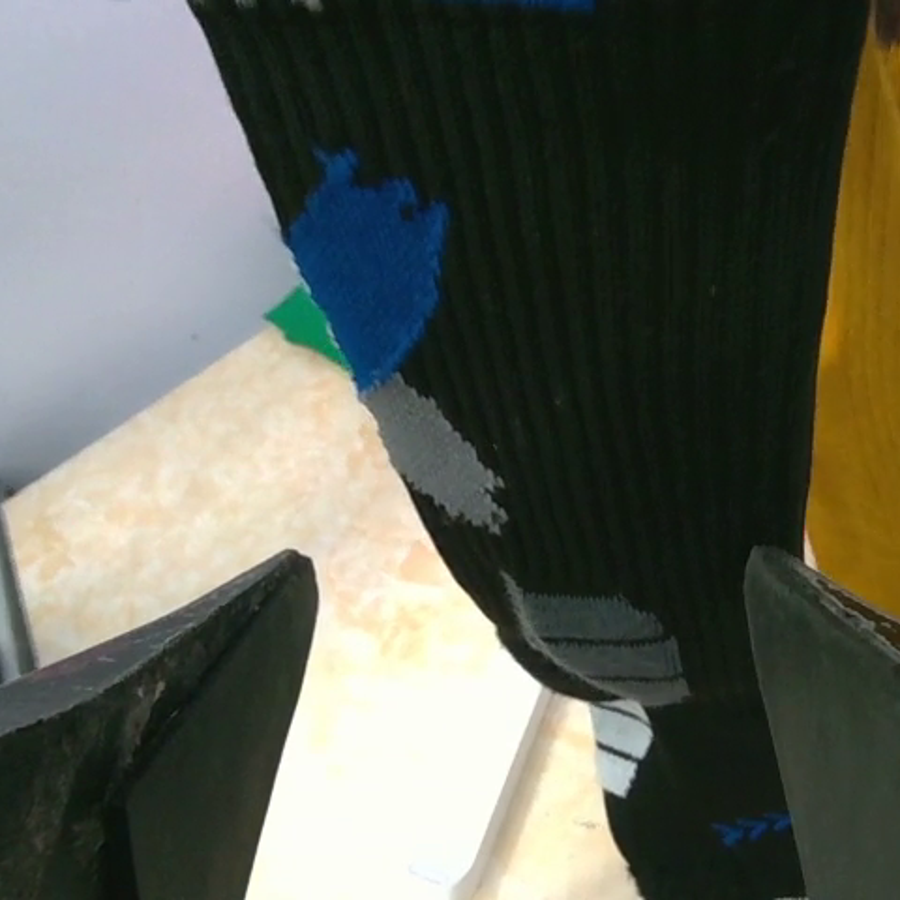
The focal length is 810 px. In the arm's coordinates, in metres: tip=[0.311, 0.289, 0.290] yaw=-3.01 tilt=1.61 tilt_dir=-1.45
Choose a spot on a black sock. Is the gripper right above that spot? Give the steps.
Black sock: at (602, 338)
Where the gripper would land: (552, 616)
Error right in the image ~ 0.022 m
Error up in the image ~ 0.008 m
Image right, in the arm's axes = (cos(yaw), sin(yaw)) = (cos(-3.01), sin(-3.01)) = (-0.991, -0.131)
Image up, in the arm's axes = (-sin(yaw), cos(yaw)) = (0.131, -0.991)
Move = error right * image right + error up * image up = 0.022 * (-0.991, -0.131) + 0.008 * (0.131, -0.991) = (-0.021, -0.011) m
New position = tip + move = (0.311, 0.289) + (-0.021, -0.011) = (0.290, 0.278) m
Length of the move = sqrt((-0.021)**2 + (-0.011)**2) = 0.024 m
Lined up (within 0.02 m)? 0.024 >= 0.02, so no
